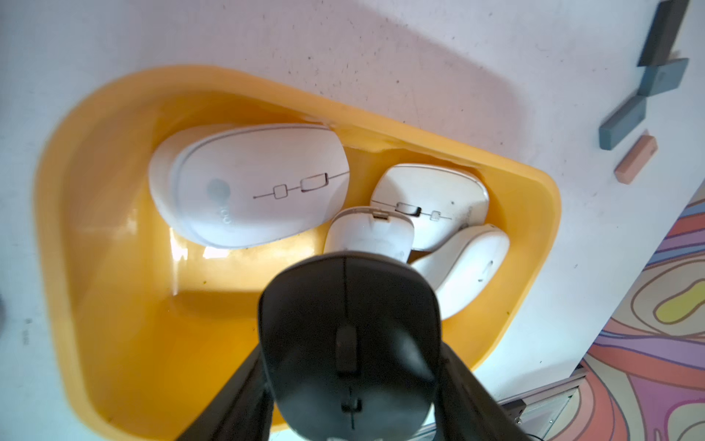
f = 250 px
**What's the camera depth reading for the spot at pixel 472,20?
Options: 26 cm | 15 cm**
15 cm

**The spot at pixel 418,368 — depth?
Options: 8 cm | 12 cm**
8 cm

**Is the spot at pixel 214,54 more than 30 cm from where the picture was taken?
Options: No | Yes**
No

**the spot at pixel 459,203 vs the spot at pixel 451,324, which is further away
Options: the spot at pixel 459,203 | the spot at pixel 451,324**
the spot at pixel 451,324

**What distance separates the spot at pixel 262,276 from the camera?
Options: 32 cm | 17 cm | 60 cm**
17 cm

**Looking at this photo, what's the depth of the spot at pixel 404,297?
Options: 8 cm | 4 cm | 1 cm | 2 cm**
8 cm

**distance the spot at pixel 262,276 and the spot at pixel 451,324
Options: 16 cm | 3 cm | 6 cm | 10 cm**
16 cm

**How far is the spot at pixel 418,368 to the spot at pixel 404,297, in centimetres? A rough figure will do.**
2 cm

